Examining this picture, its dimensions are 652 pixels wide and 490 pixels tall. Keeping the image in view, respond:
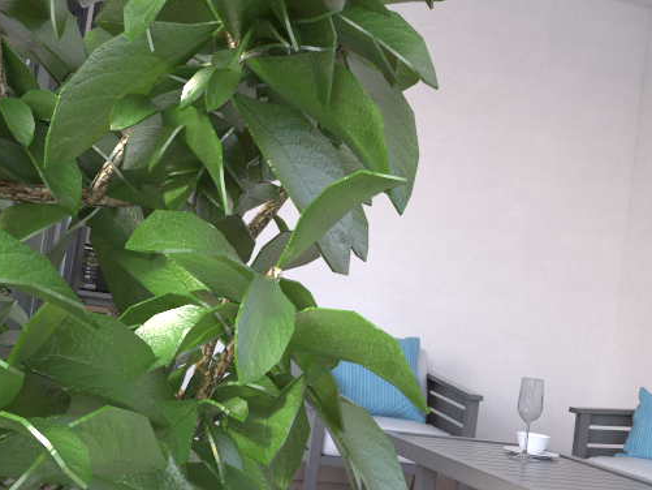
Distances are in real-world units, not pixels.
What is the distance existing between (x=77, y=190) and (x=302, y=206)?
0.07 meters

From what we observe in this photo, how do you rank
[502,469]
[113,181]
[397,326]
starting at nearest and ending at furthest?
[113,181], [502,469], [397,326]

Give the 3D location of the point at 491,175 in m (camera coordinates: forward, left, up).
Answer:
(6.42, -0.92, 0.39)

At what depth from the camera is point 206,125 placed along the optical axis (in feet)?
1.02

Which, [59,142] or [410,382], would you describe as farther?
[59,142]

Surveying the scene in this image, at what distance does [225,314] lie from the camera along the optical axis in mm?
297

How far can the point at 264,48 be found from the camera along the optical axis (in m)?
0.31

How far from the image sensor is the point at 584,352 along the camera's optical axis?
6598 millimetres

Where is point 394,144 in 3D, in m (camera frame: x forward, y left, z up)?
(0.31, -0.02, 0.03)

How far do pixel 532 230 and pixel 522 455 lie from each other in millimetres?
2598

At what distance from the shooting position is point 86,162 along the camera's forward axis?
14.2 inches

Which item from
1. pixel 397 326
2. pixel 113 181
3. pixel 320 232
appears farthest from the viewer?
pixel 397 326

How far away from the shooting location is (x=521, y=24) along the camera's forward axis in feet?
21.3

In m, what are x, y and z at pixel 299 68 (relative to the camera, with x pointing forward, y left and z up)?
(0.31, 0.01, 0.05)

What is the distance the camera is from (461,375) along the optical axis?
6.35 m

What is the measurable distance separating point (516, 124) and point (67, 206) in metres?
6.27

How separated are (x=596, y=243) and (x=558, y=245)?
0.81 feet

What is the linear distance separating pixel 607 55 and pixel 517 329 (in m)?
1.68

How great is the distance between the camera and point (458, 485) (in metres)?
5.38

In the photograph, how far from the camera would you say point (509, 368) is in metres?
6.44

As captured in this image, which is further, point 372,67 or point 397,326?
point 397,326

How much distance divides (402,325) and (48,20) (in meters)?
5.92

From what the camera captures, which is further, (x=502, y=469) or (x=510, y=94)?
(x=510, y=94)
